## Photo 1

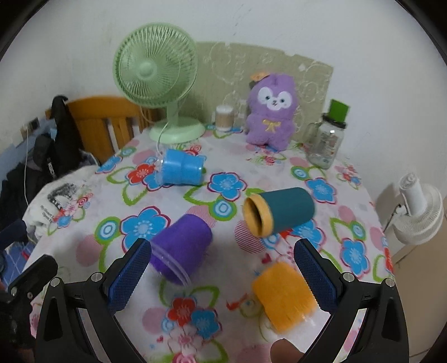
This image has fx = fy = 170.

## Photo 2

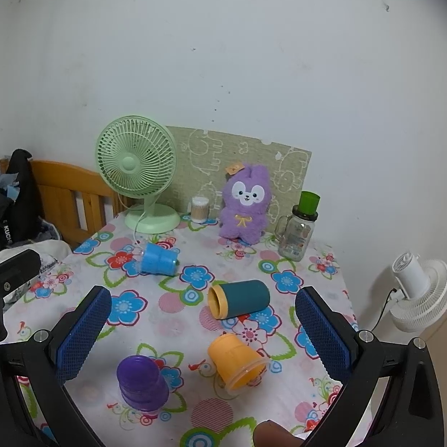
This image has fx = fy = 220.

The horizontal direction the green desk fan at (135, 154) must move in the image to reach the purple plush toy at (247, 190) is right.
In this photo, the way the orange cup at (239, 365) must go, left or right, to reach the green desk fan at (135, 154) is left.
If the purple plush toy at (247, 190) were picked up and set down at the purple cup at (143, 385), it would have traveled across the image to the left.
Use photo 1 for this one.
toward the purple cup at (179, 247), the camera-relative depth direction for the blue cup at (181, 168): closer
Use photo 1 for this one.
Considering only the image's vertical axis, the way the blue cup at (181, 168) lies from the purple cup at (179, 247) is up.
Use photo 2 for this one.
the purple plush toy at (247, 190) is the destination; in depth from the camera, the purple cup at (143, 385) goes farther
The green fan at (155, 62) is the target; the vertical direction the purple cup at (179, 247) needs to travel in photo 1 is up.
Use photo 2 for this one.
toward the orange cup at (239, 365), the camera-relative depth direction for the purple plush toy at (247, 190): closer
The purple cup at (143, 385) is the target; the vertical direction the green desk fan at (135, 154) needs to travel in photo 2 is down.
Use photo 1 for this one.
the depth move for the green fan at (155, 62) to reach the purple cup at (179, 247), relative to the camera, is closer
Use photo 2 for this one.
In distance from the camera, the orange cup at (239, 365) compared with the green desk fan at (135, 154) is closer.
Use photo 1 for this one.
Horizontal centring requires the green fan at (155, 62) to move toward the right.
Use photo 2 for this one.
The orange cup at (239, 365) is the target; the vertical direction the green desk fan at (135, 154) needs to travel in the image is down.
